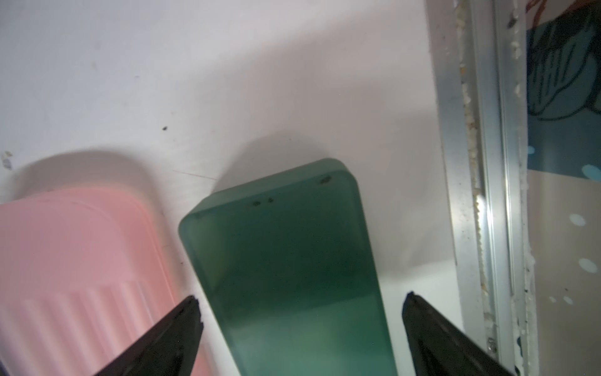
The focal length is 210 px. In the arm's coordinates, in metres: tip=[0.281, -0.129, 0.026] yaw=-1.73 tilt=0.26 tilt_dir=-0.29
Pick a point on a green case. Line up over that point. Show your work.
Green case: pixel (286, 260)
Where the gripper would land: (301, 282)
Offset right in the picture ≈ -0.006 m
Offset up in the picture ≈ 0.026 m
Picture right, in the arm's axes = (cos(yaw), sin(yaw)) = (cos(-1.73), sin(-1.73)) = (-0.159, -0.987)
Picture up, in the arm's axes = (-sin(yaw), cos(yaw)) = (0.987, -0.159)
Move = offset right · picture right + offset up · picture up = -0.006 · (-0.159, -0.987) + 0.026 · (0.987, -0.159) = (0.027, 0.002) m
Goal = tip + move = (0.281, -0.129) + (0.027, 0.002) = (0.308, -0.127) m
Length of the move = √(0.027² + 0.002²) = 0.027 m
Lined up already (within 0.02 m)? 0.027 ≥ 0.02, so no
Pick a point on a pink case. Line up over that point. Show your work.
Pink case: pixel (75, 247)
Where the gripper would land: (301, 282)
Offset right in the picture ≈ -0.101 m
Offset up in the picture ≈ 0.024 m
Picture right, in the arm's axes = (cos(yaw), sin(yaw)) = (cos(-1.73), sin(-1.73)) = (-0.159, -0.987)
Picture up, in the arm's axes = (-sin(yaw), cos(yaw)) = (0.987, -0.159)
Move = offset right · picture right + offset up · picture up = -0.101 · (-0.159, -0.987) + 0.024 · (0.987, -0.159) = (0.040, 0.096) m
Goal = tip + move = (0.281, -0.129) + (0.040, 0.096) = (0.321, -0.033) m
Length of the move = √(0.040² + 0.096²) = 0.104 m
Lined up already (within 0.02 m)? 0.104 ≥ 0.02, so no
